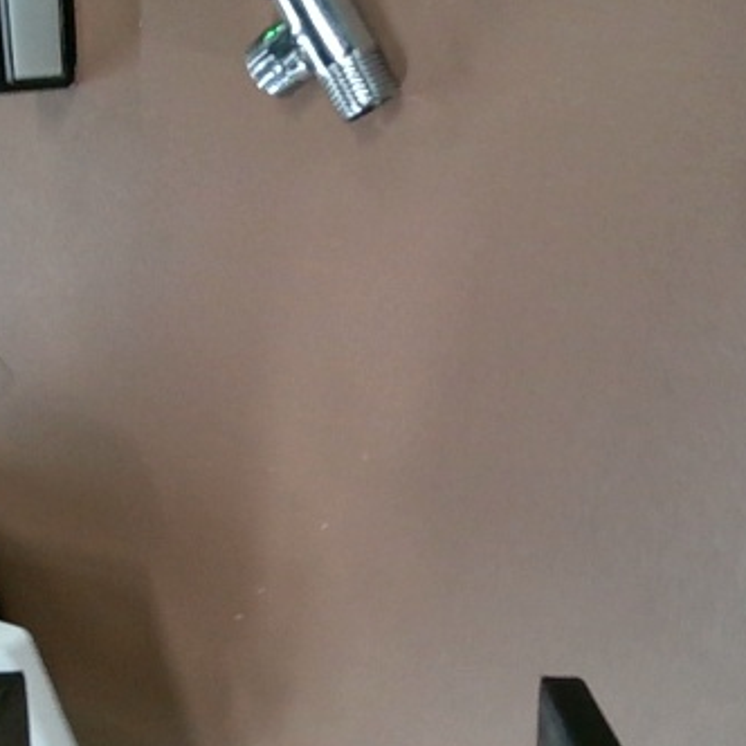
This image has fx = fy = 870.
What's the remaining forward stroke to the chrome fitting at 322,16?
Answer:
About 4.0in.
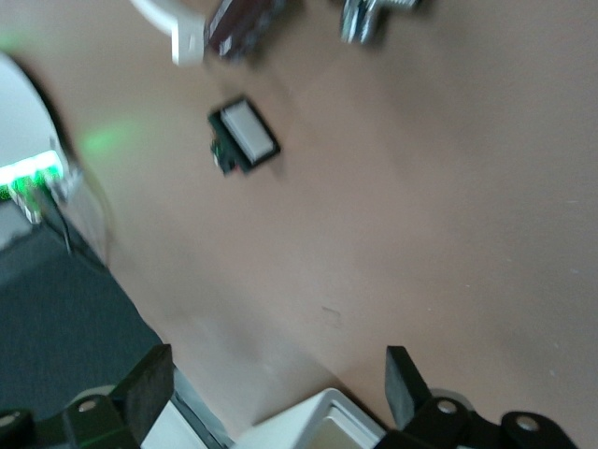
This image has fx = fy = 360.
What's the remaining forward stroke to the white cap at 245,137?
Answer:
About 4.1in.
